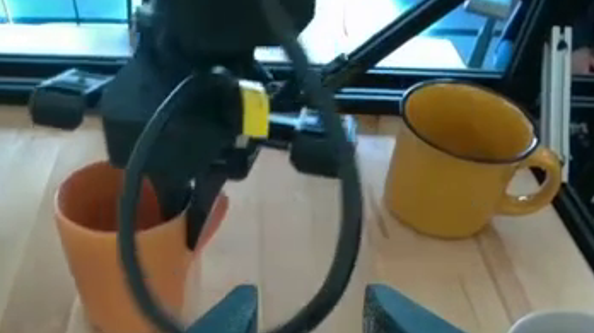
Q1. For a 0.3 m opening, is the yellow mug at (466, 137) narrow enough? True or false?
A1. true

Q2. Depth reading at the yellow mug at (466, 137)?
A2. around 0.493 m

